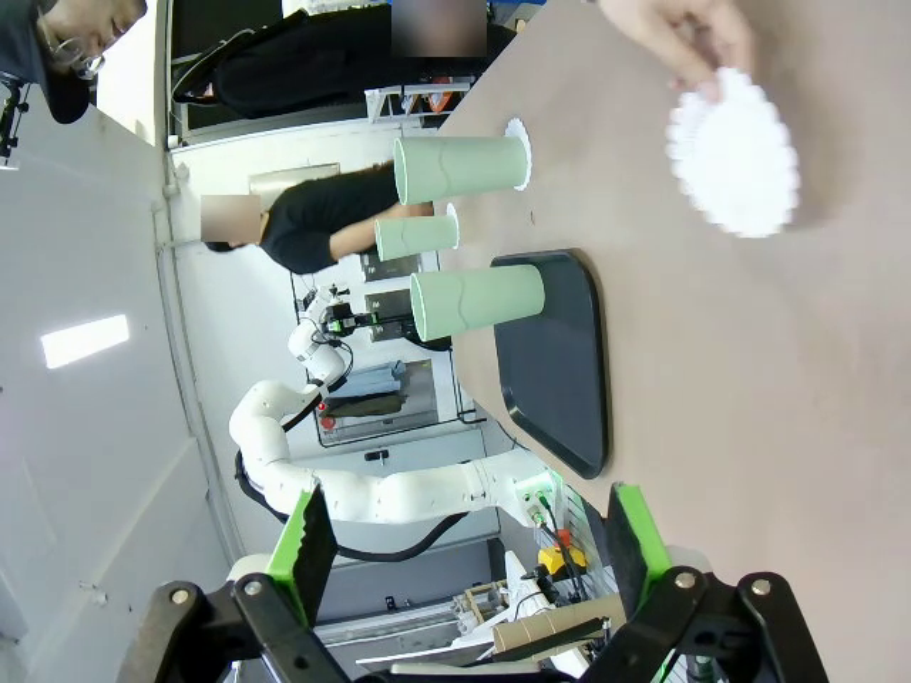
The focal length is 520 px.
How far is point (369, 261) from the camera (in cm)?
431.4
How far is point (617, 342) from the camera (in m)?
0.50
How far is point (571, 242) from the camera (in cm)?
55.2
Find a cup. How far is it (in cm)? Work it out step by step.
Location: (453, 302)
Edges: (473, 271), (482, 326)
Size in the image = √((482 − 473)² + (326 − 271)²) = 56 px
Physical size ≈ 6.8 cm
Depth = focal length × physical size ÷ size in the image = 520 × 6.8 ÷ 56 = 63.1 cm
